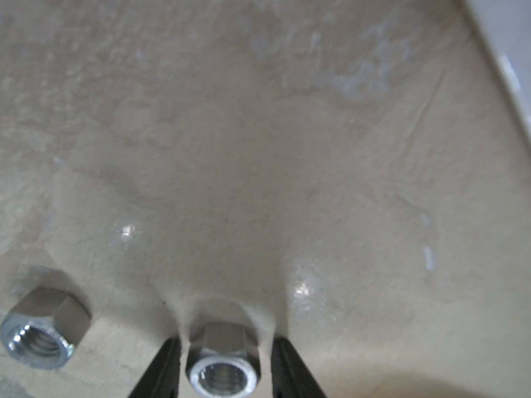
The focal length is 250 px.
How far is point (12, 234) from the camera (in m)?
0.077
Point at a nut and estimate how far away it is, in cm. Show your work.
Location: (43, 327)
Edge pixels: (23, 362), (65, 292)
Size in pixels = sqrt((65 - 23)^2 + (362 - 292)^2) = 82 px
Real size: about 2.7 cm
Distance from the camera = focal length * real size / size in pixels = 250 * 2.7 / 82 = 8.2 cm
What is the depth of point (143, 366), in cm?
9.9
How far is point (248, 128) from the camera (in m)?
0.062
